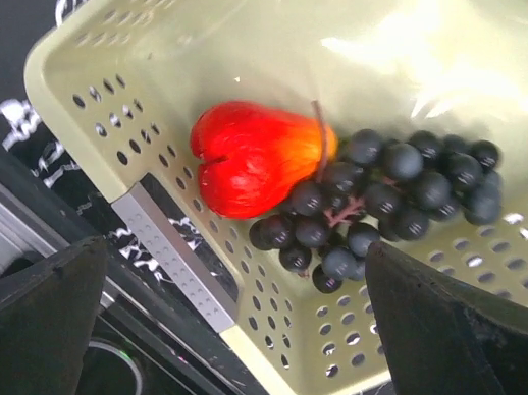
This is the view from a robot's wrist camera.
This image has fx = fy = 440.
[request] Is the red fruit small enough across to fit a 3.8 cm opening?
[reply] No.
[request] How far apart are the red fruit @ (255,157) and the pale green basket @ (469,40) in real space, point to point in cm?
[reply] About 12.7 cm.
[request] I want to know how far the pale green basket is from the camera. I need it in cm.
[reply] About 22.3 cm.
